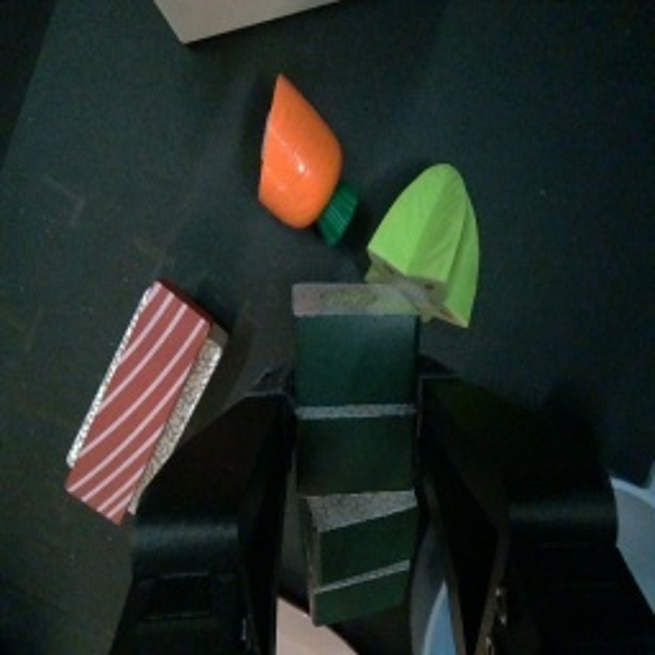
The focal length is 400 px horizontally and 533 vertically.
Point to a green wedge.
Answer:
(428, 236)

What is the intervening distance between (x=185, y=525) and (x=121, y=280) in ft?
0.48

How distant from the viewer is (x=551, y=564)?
0.07 metres

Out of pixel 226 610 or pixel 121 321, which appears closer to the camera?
pixel 226 610

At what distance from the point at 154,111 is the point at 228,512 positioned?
0.536 ft

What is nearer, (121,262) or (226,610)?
(226,610)

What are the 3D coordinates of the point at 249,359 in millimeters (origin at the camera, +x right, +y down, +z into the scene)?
(-39, 12, 197)

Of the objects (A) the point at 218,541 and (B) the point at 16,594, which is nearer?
(A) the point at 218,541

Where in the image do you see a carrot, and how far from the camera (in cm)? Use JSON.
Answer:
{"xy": [298, 147], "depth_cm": 15.9}

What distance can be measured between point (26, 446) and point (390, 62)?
0.730 feet

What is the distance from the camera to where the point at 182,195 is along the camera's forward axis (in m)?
0.19

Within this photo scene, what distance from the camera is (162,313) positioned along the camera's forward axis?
0.536ft

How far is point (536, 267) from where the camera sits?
0.20m

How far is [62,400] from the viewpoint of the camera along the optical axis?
191 mm

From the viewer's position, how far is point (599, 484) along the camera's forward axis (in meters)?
0.07

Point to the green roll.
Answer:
[356,436]

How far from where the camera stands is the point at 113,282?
0.624ft

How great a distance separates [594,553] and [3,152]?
243 mm

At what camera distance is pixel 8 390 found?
18.9 cm

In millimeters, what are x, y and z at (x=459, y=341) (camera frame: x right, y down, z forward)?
(67, 6, 207)
